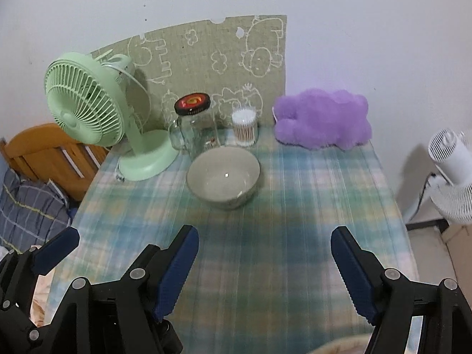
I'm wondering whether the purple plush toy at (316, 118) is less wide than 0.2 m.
yes
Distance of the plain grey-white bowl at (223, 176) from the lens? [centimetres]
Depth: 40.6 cm.
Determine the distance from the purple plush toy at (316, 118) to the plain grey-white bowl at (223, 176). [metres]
About 0.228 m.
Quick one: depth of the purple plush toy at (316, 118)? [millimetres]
449 mm from the camera.
